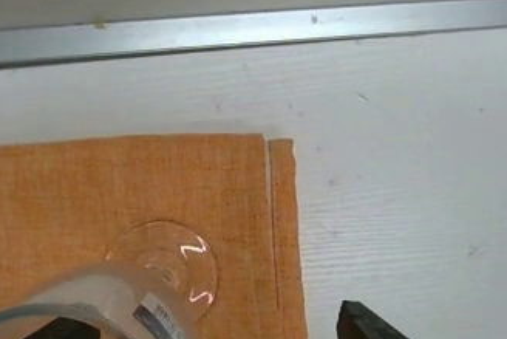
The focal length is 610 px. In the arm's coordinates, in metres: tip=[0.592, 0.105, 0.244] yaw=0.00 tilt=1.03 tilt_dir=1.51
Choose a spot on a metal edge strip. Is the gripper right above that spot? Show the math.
Metal edge strip: at (51, 45)
Where the gripper would land: (197, 325)
Gap right in the picture ≈ -0.086 m
Gap up in the picture ≈ 0.164 m
Picture right, in the arm's axes = (cos(yaw), sin(yaw)) = (cos(0.00), sin(0.00)) = (1.000, 0.000)
Picture up, in the arm's axes = (-sin(yaw), cos(yaw)) = (0.000, 1.000)
Move = gap right * picture right + gap up * picture up = -0.086 * (1.000, 0.000) + 0.164 * (0.000, 1.000) = (-0.086, 0.164) m
New position = tip + move = (0.592, 0.105) + (-0.086, 0.164) = (0.506, 0.269) m
Length of the move = sqrt((-0.086)^2 + 0.164^2) = 0.185 m
Lined up (within 0.02 m)? 0.185 >= 0.02, so no
